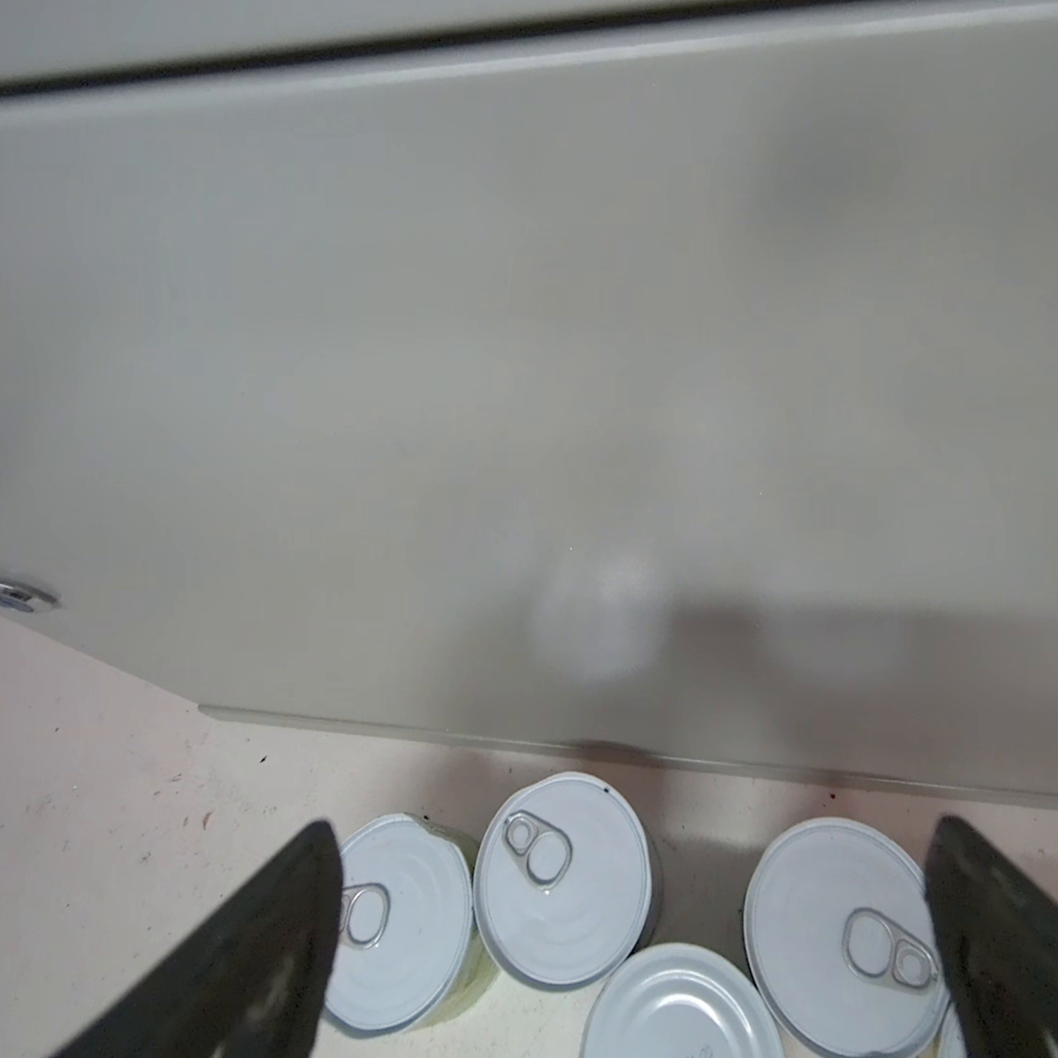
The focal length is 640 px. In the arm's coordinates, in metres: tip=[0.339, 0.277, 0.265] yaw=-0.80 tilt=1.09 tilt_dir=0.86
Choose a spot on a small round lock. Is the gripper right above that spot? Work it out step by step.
Small round lock: pixel (3, 592)
Where the gripper would land: (704, 936)
Error right in the image ≈ -0.240 m
Error up in the image ≈ 0.095 m
Image right, in the arm's axes = (cos(yaw), sin(yaw)) = (cos(-0.80), sin(-0.80)) = (0.697, -0.717)
Image up, in the arm's axes = (-sin(yaw), cos(yaw)) = (0.717, 0.697)
Move = error right · image right + error up · image up = -0.240 · (0.697, -0.717) + 0.095 · (0.717, 0.697) = (-0.099, 0.238) m
New position = tip + move = (0.339, 0.277) + (-0.099, 0.238) = (0.240, 0.515) m
Distance to move = √((-0.099)² + 0.238²) = 0.258 m
Lined up (within 0.02 m)? 0.258 ≥ 0.02, so no
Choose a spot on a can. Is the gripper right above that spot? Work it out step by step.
Can: pixel (568, 869)
Where the gripper would land: (704, 936)
Error right in the image ≈ -0.052 m
Error up in the image ≈ 0.021 m
Image right, in the arm's axes = (cos(yaw), sin(yaw)) = (cos(-0.80), sin(-0.80)) = (0.697, -0.717)
Image up, in the arm's axes = (-sin(yaw), cos(yaw)) = (0.717, 0.697)
Move = error right · image right + error up · image up = -0.052 · (0.697, -0.717) + 0.021 · (0.717, 0.697) = (-0.021, 0.052) m
New position = tip + move = (0.339, 0.277) + (-0.021, 0.052) = (0.318, 0.329) m
Distance to move = √((-0.021)² + 0.052²) = 0.056 m
Lined up (within 0.02 m)? 0.056 ≥ 0.02, so no
